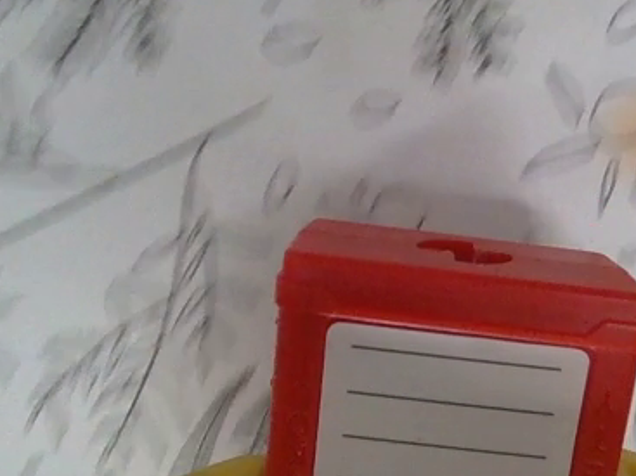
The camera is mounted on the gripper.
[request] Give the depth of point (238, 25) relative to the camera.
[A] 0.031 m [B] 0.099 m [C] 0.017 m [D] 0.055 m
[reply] [B]
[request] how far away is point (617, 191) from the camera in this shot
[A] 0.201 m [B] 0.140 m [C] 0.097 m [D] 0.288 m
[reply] [C]
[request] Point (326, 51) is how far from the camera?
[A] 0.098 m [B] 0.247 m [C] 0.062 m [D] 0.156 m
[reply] [A]
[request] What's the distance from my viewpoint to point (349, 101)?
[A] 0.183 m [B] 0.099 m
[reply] [B]
